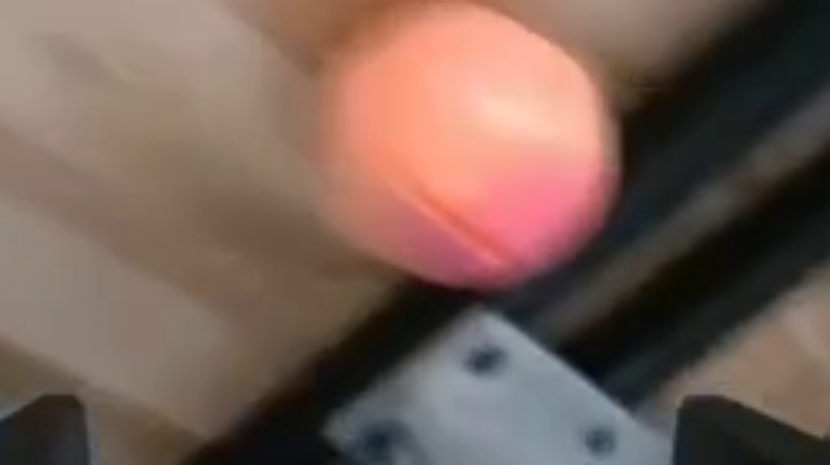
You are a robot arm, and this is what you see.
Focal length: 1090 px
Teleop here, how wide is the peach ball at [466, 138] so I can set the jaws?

~5.7 centimetres.

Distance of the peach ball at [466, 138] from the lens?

~18.5 centimetres.

